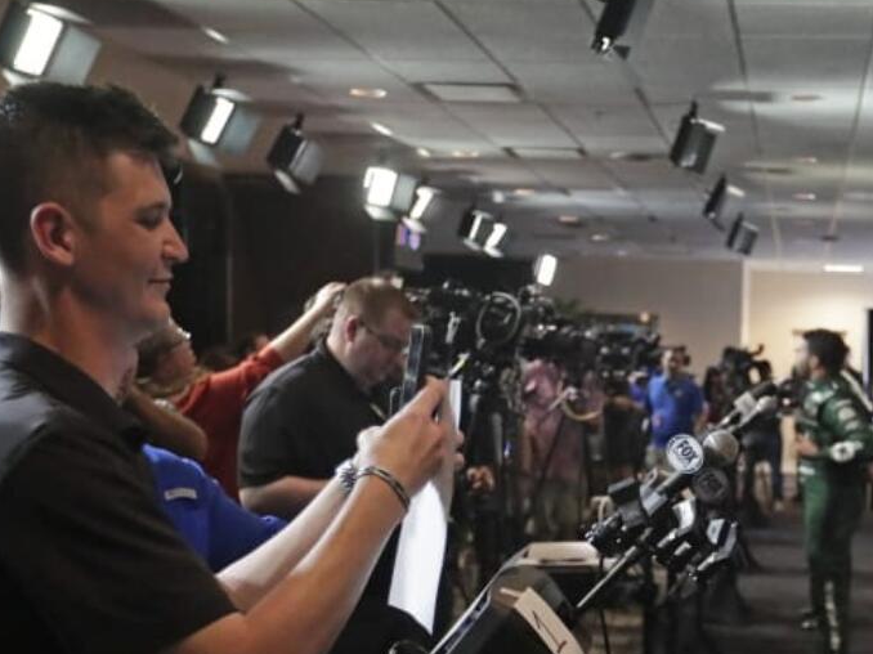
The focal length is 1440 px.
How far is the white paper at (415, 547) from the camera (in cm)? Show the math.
Opposite edges: (436, 481), (415, 621)
Actual span ≈ 21.2 cm
Span in the image = √((436 - 415)² + (621 - 481)²) = 142 px
Depth = focal length × actual span / span in the image = 1440 × 21.2 / 142 = 215.0 cm
